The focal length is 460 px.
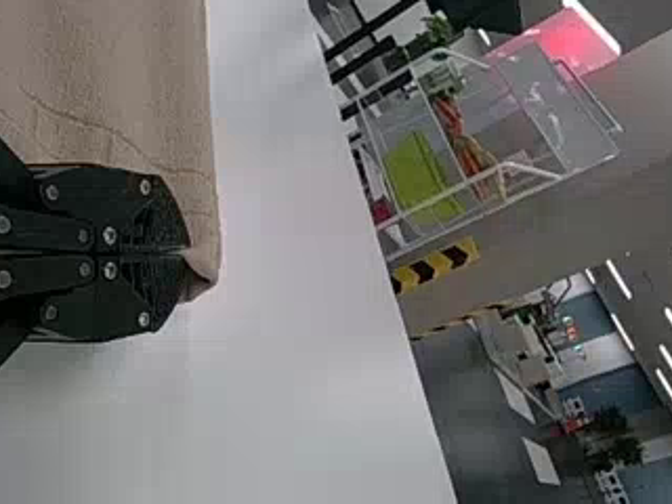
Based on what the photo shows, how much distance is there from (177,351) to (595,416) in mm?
14803

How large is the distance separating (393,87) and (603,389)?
13156mm

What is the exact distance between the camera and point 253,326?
1.050 ft

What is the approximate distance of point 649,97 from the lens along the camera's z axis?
2.117 m

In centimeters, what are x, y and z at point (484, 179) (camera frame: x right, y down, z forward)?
(55.7, -27.3, 170.2)

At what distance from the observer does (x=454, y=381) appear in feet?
13.804

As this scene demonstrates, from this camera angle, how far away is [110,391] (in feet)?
0.672

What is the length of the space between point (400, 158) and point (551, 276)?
1394mm

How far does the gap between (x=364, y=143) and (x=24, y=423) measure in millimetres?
2315

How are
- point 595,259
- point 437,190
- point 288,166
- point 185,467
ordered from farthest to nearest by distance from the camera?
1. point 595,259
2. point 437,190
3. point 288,166
4. point 185,467

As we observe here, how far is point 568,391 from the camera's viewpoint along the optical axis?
1245.1cm

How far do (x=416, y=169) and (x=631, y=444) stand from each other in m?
13.959

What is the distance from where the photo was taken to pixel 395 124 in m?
2.161

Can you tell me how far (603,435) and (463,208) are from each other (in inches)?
537.49

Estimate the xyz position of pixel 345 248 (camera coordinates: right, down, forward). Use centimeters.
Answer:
(1.1, -0.4, 54.5)

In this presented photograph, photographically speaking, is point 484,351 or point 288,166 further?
point 484,351

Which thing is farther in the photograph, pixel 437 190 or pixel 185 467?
pixel 437 190

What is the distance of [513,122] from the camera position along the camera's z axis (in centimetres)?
247.7

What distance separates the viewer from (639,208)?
2255 millimetres

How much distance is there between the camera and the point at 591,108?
2.065m

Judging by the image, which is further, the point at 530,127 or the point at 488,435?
the point at 488,435

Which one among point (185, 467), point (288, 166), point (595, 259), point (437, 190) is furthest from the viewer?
point (595, 259)

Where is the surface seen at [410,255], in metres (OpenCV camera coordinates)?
(0.391, 0.016, 2.387)
